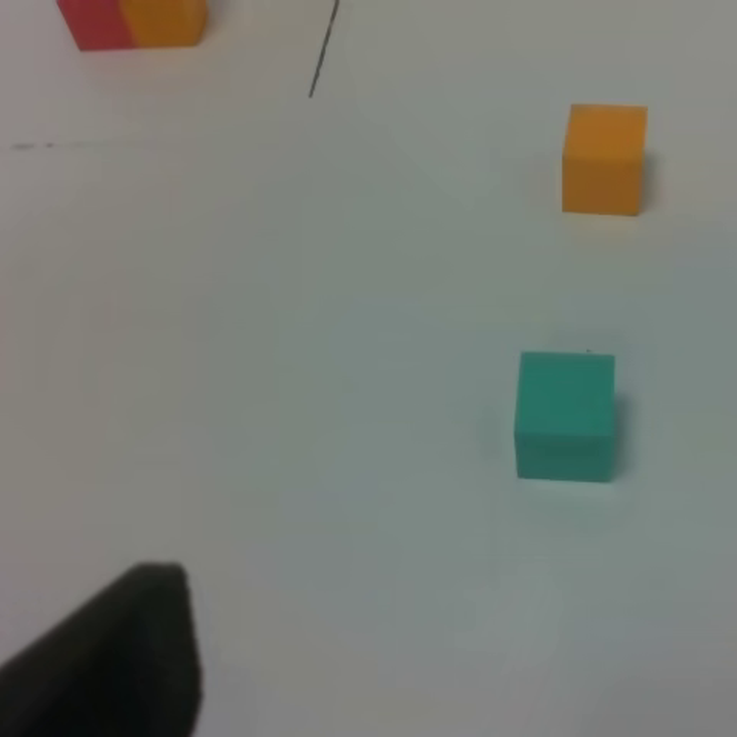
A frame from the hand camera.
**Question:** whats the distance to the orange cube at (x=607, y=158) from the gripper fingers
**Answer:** approx. 15 in

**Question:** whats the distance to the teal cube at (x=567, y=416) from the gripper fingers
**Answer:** approx. 11 in

